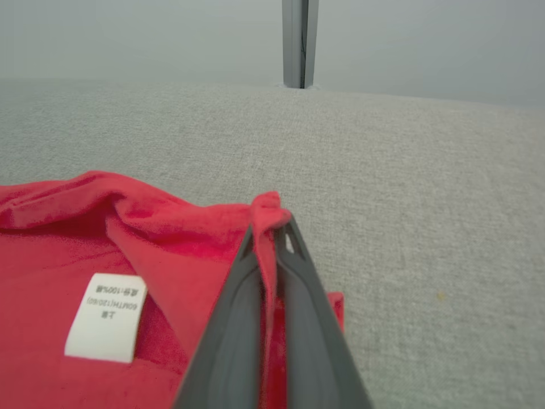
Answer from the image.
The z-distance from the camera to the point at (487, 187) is 173 mm.
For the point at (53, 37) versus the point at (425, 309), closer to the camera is the point at (425, 309).
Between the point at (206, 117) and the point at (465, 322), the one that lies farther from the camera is the point at (206, 117).
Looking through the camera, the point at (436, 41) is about 466 mm away.
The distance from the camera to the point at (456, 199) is 165 mm.
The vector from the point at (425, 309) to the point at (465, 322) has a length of 17 mm.
